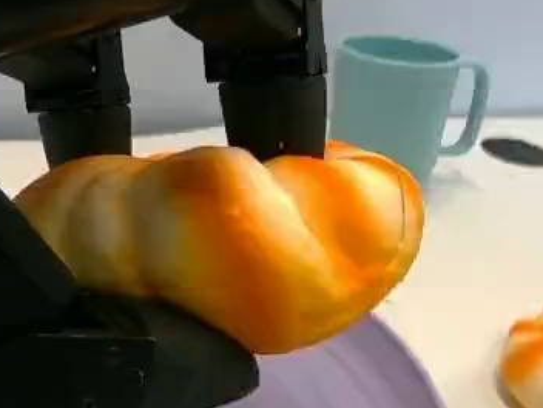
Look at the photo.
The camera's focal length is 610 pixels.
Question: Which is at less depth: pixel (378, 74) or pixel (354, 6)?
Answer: pixel (378, 74)

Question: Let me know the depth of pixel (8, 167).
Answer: approximately 392 millimetres

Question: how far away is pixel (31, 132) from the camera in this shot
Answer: approximately 458 millimetres

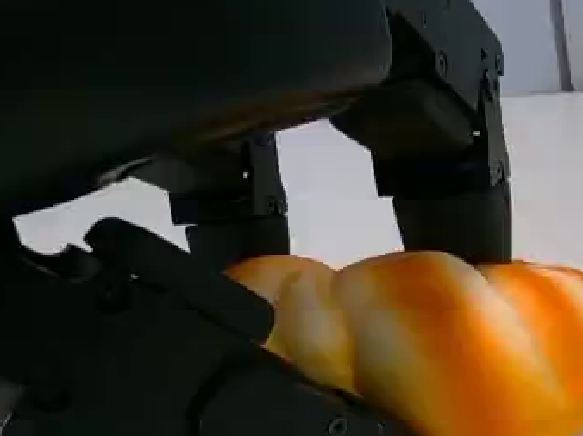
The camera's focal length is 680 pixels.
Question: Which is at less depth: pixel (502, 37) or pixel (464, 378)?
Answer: pixel (464, 378)

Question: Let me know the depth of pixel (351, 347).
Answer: approximately 121 millimetres

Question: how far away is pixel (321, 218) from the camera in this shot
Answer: approximately 358 millimetres

